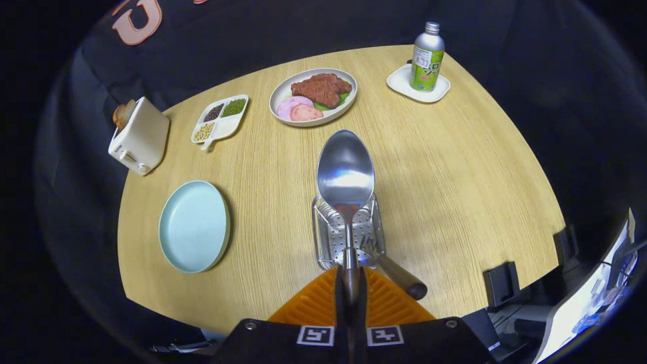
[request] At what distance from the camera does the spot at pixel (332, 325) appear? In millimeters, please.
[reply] 74 mm
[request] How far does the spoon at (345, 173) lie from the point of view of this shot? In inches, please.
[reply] 6 in
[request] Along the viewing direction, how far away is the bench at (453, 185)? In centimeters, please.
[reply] 31 cm
